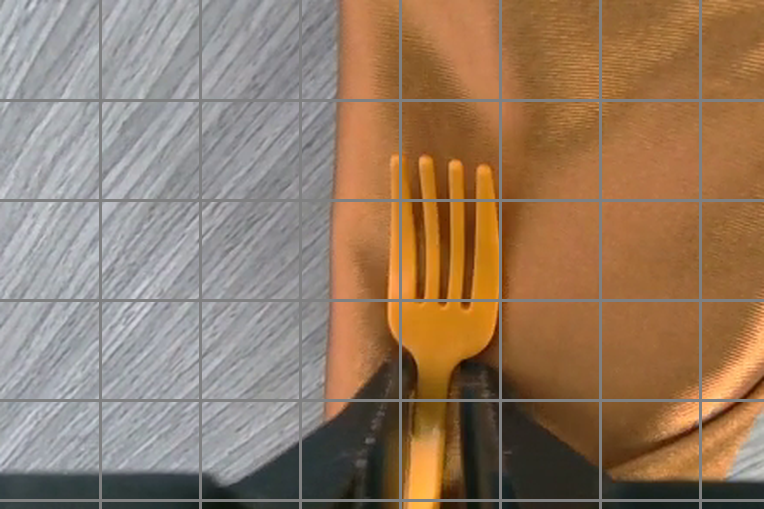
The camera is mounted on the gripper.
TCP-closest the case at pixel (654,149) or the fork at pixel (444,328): the fork
